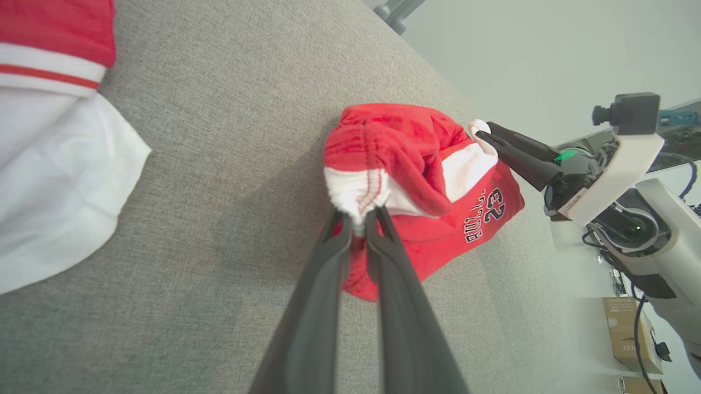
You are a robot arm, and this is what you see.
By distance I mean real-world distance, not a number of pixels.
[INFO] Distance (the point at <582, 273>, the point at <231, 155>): 278.9 cm.
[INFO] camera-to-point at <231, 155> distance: 16.3 cm.
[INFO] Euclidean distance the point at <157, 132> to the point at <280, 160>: 7.0 cm.
